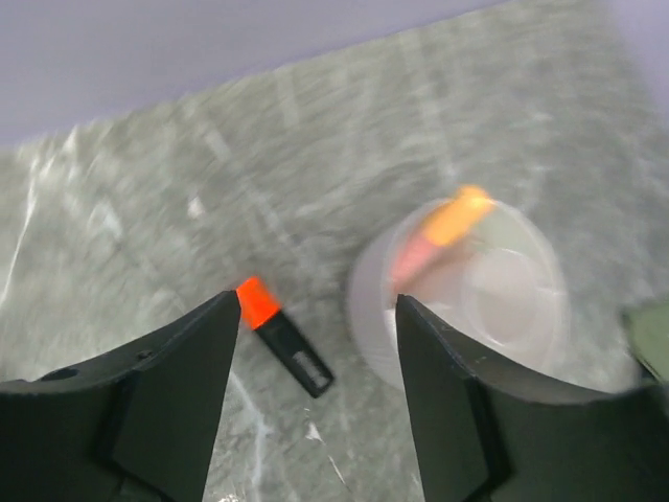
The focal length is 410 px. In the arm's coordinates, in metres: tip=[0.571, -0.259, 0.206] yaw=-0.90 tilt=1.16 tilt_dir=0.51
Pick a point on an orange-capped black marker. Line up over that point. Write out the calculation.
Orange-capped black marker: at (263, 314)
Spot straight below the gripper: (246, 329)
Error right in the image ~ 0.012 m
Error up in the image ~ 0.011 m
Image right, in the arm's axes = (cos(yaw), sin(yaw)) = (cos(-0.90), sin(-0.90)) = (0.622, -0.783)
Image up, in the arm's axes = (-sin(yaw), cos(yaw)) = (0.783, 0.622)
Move = error right * image right + error up * image up = 0.012 * (0.622, -0.783) + 0.011 * (0.783, 0.622) = (0.016, -0.003) m
New position = tip + move = (0.571, -0.259) + (0.016, -0.003) = (0.587, -0.262) m
Distance to move = sqrt(0.016**2 + (-0.003)**2) = 0.016 m
Already lined up (within 0.02 m)? 0.016 < 0.02, so yes
